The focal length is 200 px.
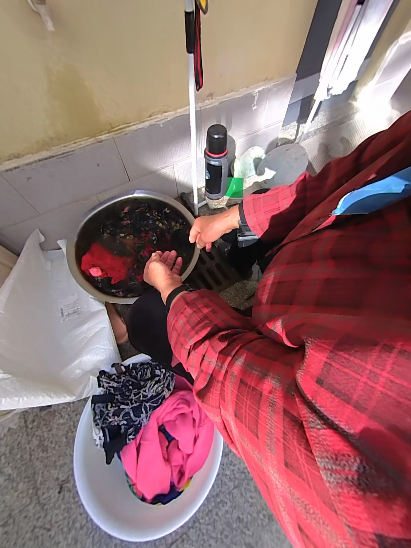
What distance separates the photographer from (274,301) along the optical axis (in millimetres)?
194

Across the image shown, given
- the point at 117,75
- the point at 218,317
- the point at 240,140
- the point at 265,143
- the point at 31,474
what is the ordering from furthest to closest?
the point at 265,143 → the point at 240,140 → the point at 117,75 → the point at 31,474 → the point at 218,317

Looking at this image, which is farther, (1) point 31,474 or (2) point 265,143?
(2) point 265,143

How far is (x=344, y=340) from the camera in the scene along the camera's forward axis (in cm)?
8.3

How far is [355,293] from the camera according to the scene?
12.2 centimetres

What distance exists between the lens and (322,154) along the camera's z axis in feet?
4.696

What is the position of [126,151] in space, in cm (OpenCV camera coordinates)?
(-33.3, -51.6, 82.8)

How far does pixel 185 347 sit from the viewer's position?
0.827 ft

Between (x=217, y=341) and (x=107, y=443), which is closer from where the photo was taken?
(x=217, y=341)

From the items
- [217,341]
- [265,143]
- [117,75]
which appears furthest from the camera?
[265,143]

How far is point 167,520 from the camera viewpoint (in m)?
0.482

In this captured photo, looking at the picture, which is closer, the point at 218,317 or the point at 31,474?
the point at 218,317

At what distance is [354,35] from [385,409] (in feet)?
4.173

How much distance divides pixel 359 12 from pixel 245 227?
103.2 cm

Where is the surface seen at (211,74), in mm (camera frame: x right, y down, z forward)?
(29, -946, 931)

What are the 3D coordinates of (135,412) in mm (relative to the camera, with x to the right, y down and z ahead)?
(-197, 387, 548)

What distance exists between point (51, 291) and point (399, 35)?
2.622 meters

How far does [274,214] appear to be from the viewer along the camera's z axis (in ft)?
1.201

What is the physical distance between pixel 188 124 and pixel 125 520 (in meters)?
1.354

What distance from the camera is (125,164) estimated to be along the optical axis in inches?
34.33

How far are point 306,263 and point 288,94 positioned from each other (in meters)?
1.415

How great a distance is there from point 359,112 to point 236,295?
6.751 ft

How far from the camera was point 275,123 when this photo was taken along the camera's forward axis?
4.041 ft
